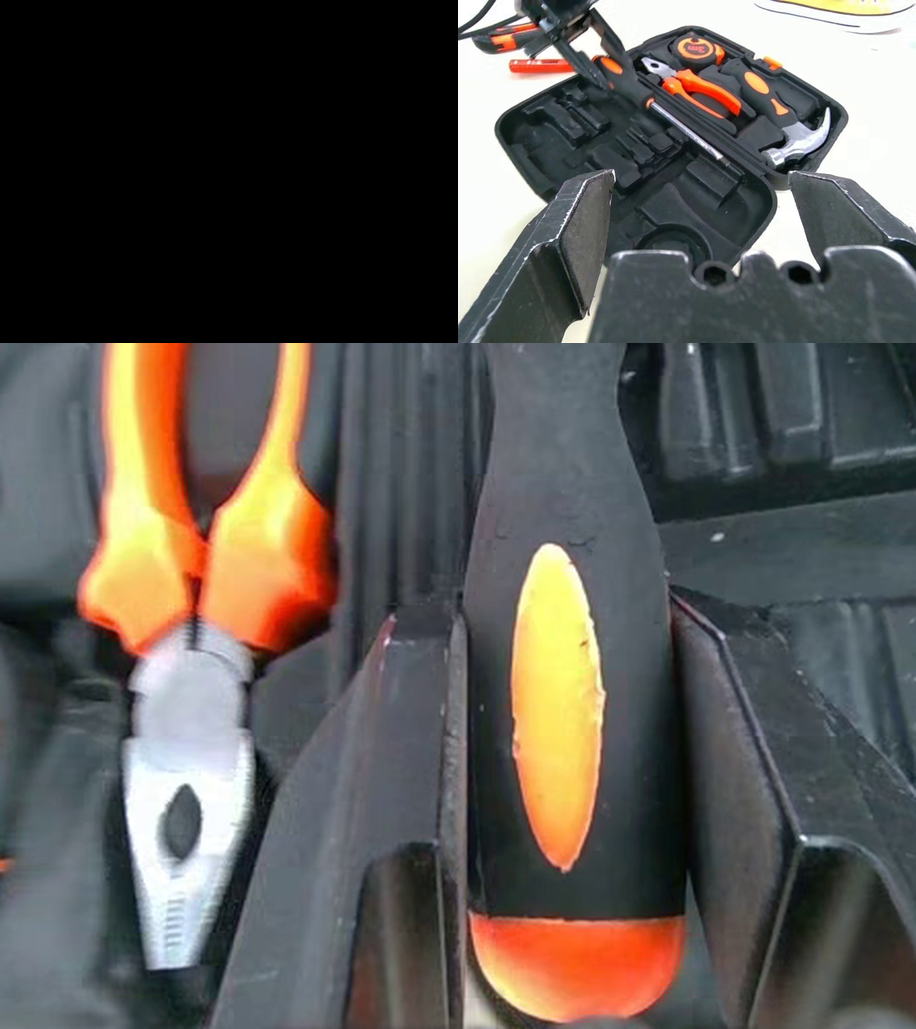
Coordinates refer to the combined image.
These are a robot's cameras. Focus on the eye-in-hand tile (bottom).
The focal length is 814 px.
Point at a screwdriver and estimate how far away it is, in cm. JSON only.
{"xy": [562, 655], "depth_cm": 7.8}
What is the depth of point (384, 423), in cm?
12.8
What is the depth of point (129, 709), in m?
0.131
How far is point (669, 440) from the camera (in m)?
0.124
